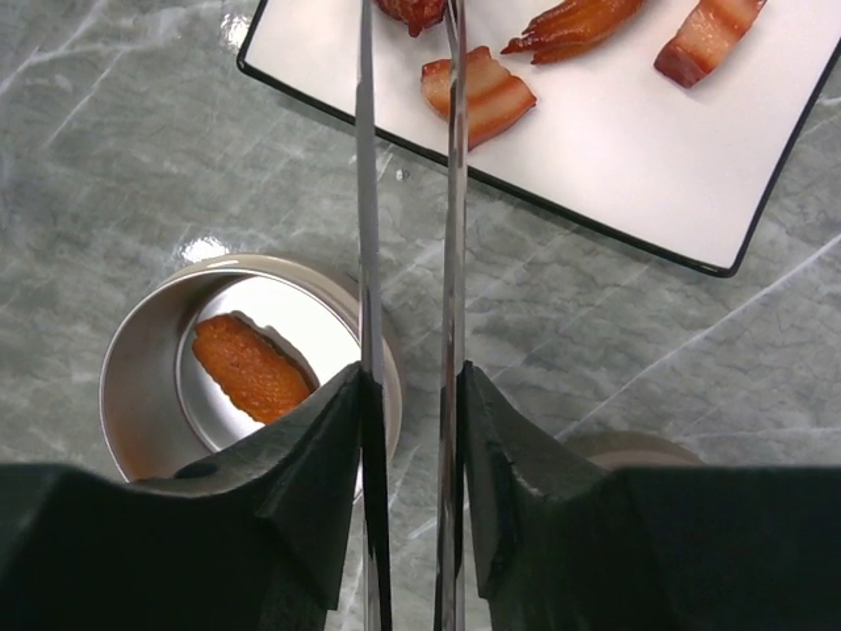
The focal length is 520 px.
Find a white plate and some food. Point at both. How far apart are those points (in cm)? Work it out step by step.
White plate: at (664, 167), depth ~ 20.7 cm
Food: at (243, 362), depth ~ 22.1 cm
Gap in the image plane ~ 19.1 cm
Depth gap = 22.1 - 20.7 = 1.4 cm
Distance = sqrt(gap in the image plane**2 + depth gap**2) = sqrt(19.1**2 + 1.4**2) = 19.2 cm
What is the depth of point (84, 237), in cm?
24.0
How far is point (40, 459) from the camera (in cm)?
26.1
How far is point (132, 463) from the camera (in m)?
0.20
